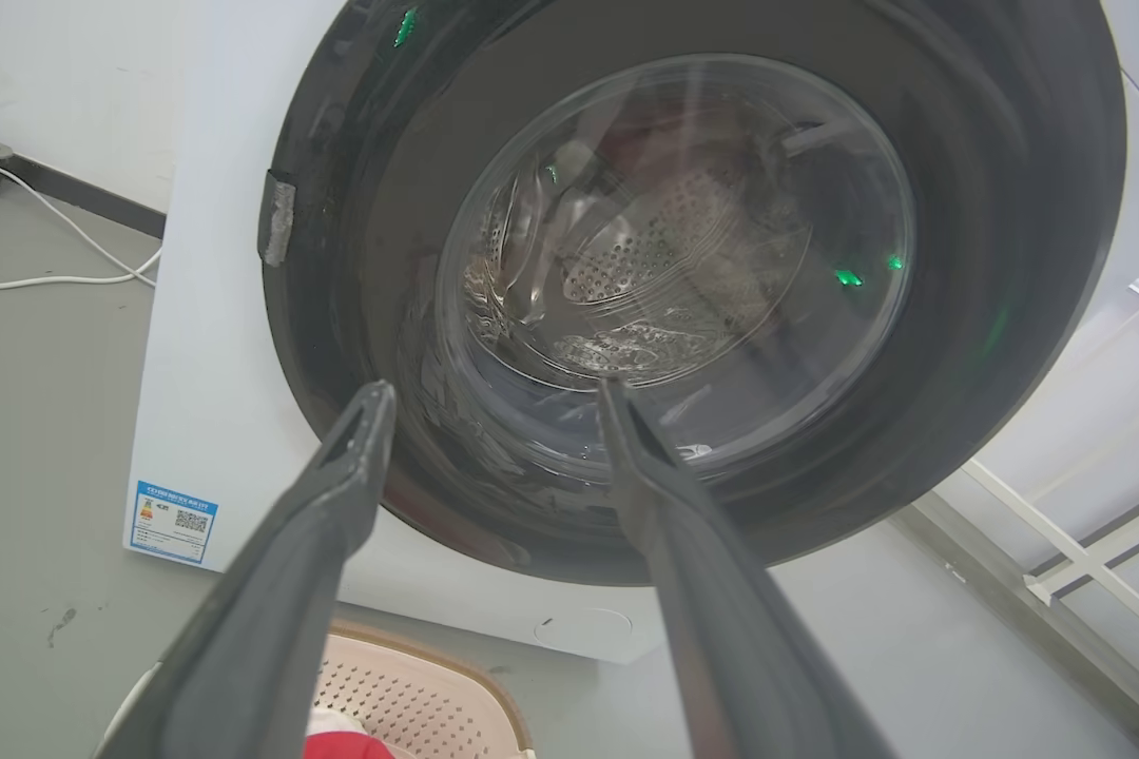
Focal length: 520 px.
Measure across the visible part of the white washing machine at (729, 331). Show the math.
True span ≈ 61.1 cm
Endpoints: (150, 331), (1066, 331)
Span in pixels = 1066 - 150 = 916 px
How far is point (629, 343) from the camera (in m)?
0.45
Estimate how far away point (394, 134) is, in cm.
27.0
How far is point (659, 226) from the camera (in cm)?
38.5
